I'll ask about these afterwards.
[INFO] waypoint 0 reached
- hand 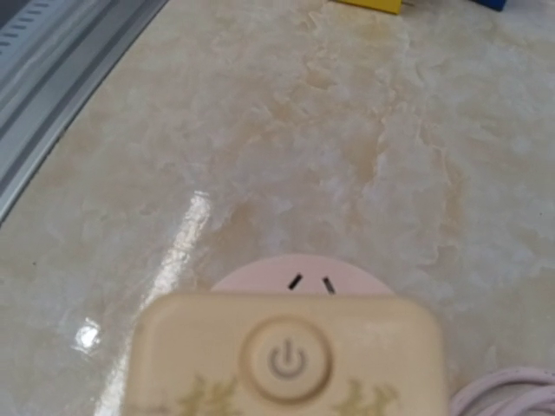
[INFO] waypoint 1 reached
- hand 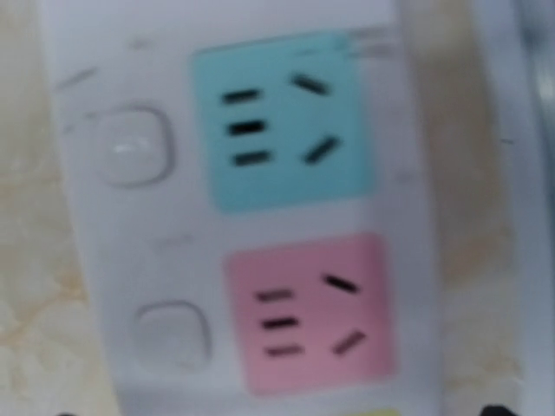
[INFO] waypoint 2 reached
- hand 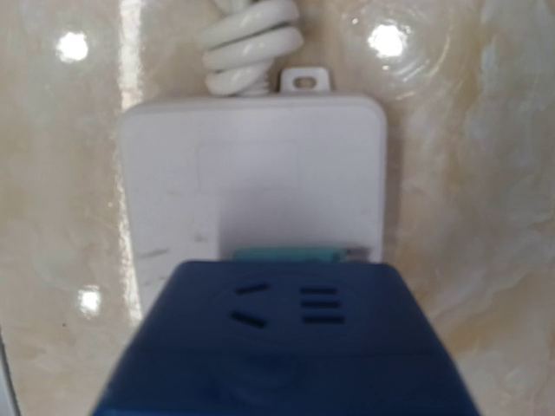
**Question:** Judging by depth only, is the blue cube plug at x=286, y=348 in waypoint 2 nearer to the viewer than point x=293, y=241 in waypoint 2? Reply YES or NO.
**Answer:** YES

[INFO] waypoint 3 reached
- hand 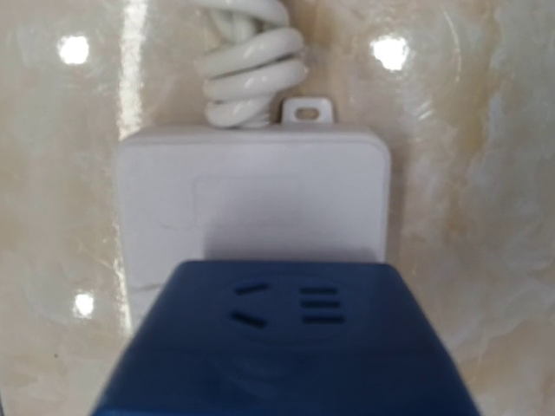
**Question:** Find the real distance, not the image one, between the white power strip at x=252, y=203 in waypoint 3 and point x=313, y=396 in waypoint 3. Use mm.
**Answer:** Looks like 66 mm.

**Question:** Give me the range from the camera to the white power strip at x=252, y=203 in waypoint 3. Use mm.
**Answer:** Approximately 120 mm.

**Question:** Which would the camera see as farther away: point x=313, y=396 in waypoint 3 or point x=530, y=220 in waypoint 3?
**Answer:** Point x=530, y=220 in waypoint 3 sits farther back.

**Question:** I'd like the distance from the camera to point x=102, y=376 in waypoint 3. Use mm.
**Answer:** About 174 mm.

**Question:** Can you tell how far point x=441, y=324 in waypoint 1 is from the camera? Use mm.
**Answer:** Its depth is about 126 mm.

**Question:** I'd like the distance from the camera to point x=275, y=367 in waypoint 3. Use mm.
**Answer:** Close to 68 mm.

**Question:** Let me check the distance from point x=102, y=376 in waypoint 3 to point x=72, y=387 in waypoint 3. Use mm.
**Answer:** About 18 mm.

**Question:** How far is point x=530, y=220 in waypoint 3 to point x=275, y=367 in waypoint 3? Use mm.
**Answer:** I get 126 mm.

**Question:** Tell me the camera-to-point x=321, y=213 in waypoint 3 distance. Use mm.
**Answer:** I'd estimate 120 mm.

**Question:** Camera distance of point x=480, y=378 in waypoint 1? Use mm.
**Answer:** Roughly 128 mm from the viewpoint.

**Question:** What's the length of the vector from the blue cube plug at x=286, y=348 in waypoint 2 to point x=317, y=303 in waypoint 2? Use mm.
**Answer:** About 20 mm apart.

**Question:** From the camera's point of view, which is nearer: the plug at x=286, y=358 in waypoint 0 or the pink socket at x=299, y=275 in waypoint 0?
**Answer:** The closer one is the plug.

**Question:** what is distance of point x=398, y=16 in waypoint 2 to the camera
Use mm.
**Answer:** It's about 137 mm away.

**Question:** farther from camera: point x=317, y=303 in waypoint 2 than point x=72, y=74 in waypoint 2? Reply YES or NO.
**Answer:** NO

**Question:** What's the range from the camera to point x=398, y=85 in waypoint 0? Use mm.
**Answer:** Point x=398, y=85 in waypoint 0 sits about 278 mm away.

